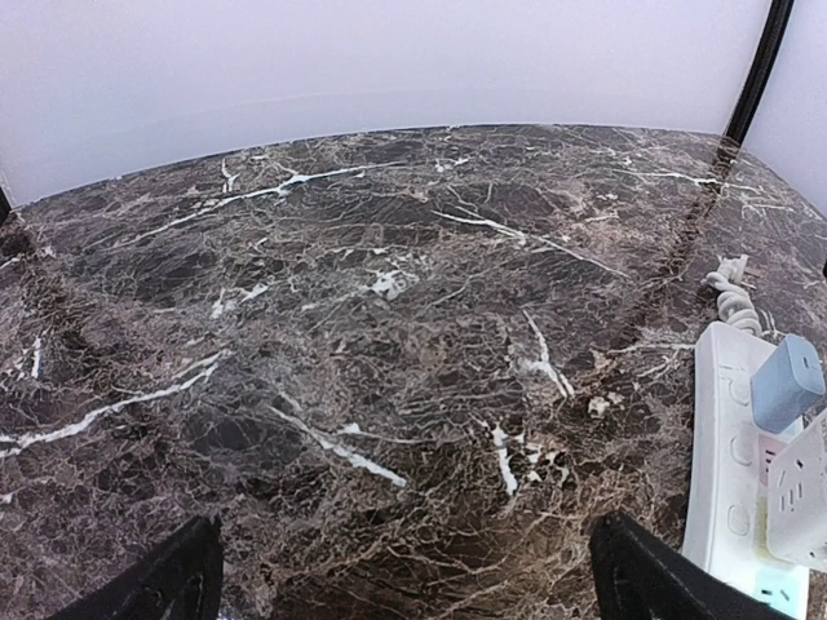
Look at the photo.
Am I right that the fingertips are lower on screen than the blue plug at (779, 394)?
yes
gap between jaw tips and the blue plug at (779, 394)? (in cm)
22.6 centimeters
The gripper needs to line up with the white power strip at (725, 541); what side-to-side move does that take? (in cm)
15.4 centimeters to the right
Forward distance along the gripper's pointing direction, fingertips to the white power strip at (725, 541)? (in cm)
3.5 centimeters
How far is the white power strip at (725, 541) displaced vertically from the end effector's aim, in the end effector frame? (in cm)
7.8 centimeters down
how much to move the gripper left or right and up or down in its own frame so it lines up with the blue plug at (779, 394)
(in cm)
20.7 centimeters to the right and 2.9 centimeters down
